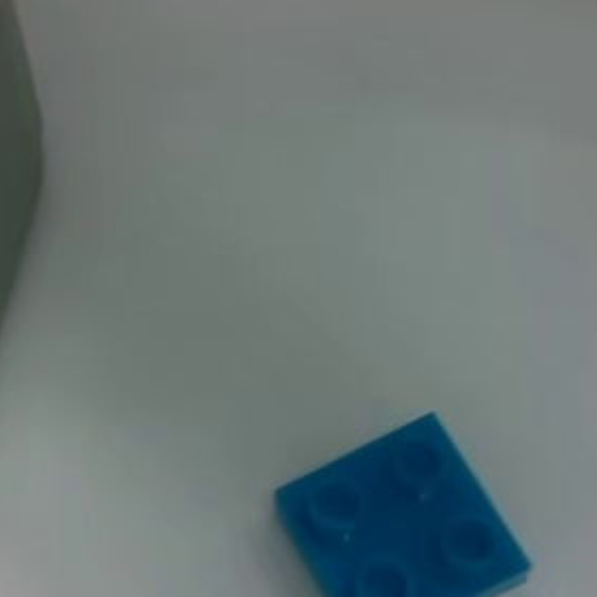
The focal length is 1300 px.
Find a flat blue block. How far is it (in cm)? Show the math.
Position in the image: (405, 536)
Edges: (314, 580), (483, 492)
Size in the image = √((483 - 314)² + (580 - 492)²) = 191 px
Real size ≈ 3.2 cm
Depth = focal length × real size / size in the image = 1300 × 3.2 / 191 = 21.8 cm
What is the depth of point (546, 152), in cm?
25.6
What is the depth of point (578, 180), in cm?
25.3
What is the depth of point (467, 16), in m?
0.269
